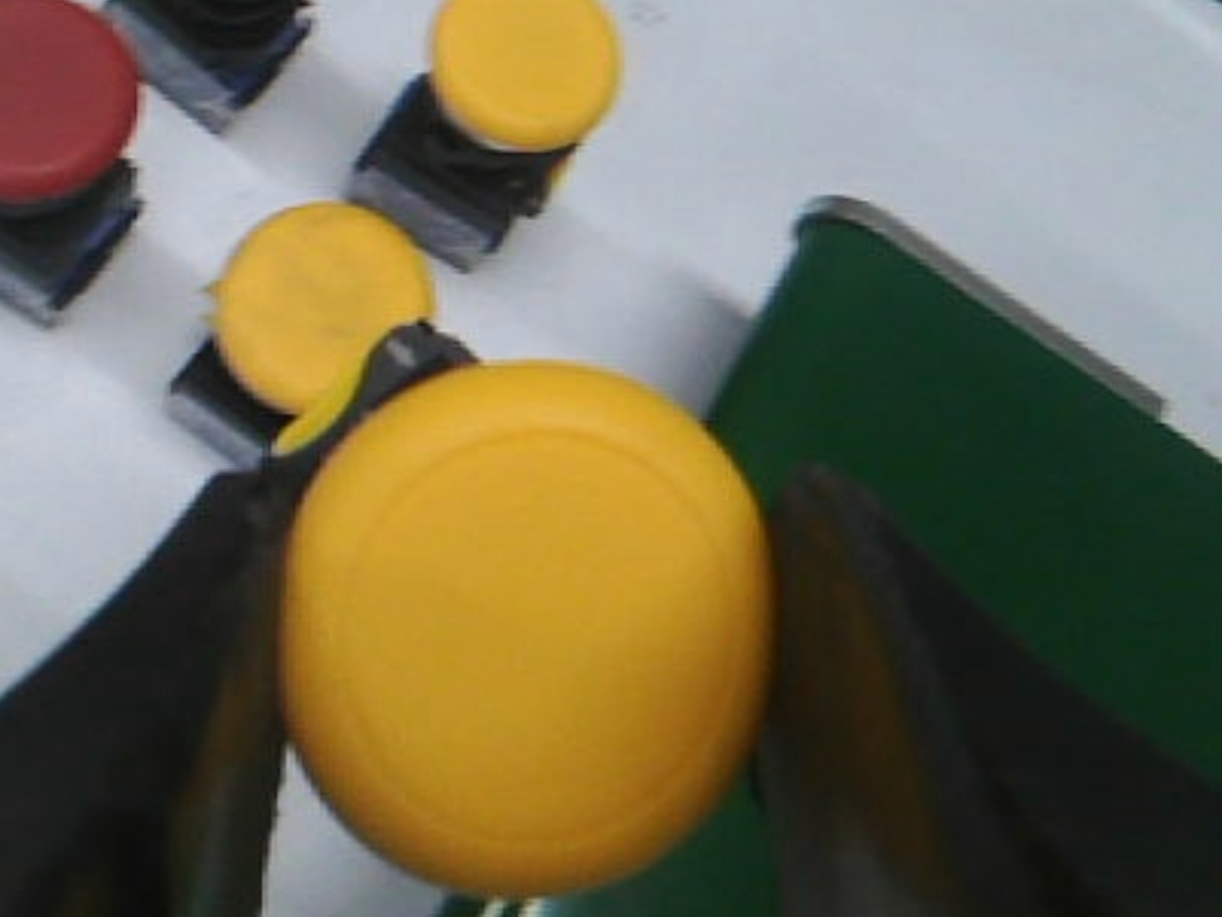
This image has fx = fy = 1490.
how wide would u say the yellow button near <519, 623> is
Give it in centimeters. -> About 3.7cm.
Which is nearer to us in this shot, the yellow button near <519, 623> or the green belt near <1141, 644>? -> The yellow button is the nearer one.
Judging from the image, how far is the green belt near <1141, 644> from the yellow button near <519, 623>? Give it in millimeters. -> Somewhere around 215mm.
